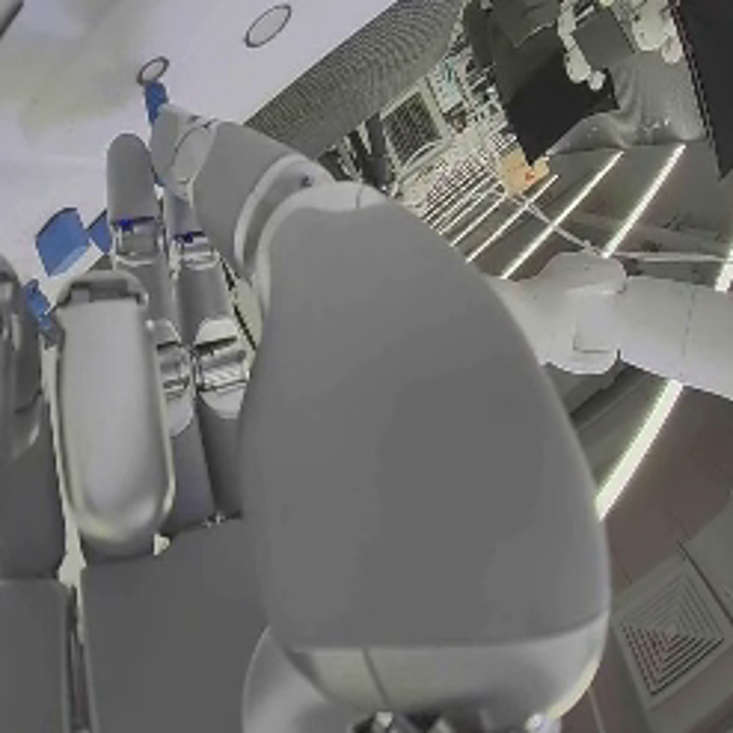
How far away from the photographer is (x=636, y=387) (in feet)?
8.384

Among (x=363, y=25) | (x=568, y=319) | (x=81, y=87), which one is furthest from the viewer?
(x=568, y=319)

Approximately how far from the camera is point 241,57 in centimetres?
13.5

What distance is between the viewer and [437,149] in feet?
7.843

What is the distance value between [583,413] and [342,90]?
307.9 cm

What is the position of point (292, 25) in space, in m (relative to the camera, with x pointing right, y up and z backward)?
(-0.028, 0.115, -0.141)

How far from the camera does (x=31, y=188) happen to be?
0.336 feet

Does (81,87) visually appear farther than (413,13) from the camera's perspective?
No

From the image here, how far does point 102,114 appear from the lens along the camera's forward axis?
10.0 cm

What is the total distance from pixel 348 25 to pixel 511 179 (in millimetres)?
3137

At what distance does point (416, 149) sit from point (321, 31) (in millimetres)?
2491

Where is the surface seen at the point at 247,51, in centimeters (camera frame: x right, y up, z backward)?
(-4.5, 10.1, -13.4)

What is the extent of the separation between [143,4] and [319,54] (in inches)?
5.47

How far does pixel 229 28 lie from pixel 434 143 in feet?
8.254

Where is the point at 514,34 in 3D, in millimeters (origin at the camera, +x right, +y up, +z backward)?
(679, 1068, -1395)

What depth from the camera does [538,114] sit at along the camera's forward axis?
2238 millimetres

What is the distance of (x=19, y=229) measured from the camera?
0.118 m

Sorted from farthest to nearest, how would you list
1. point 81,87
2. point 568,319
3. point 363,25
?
point 568,319 > point 363,25 > point 81,87

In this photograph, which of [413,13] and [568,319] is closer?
[413,13]

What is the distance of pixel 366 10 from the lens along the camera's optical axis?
0.183 metres

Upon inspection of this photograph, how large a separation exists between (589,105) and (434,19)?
8.328 ft

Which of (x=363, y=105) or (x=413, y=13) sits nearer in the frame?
(x=413, y=13)

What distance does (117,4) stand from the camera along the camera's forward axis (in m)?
0.065
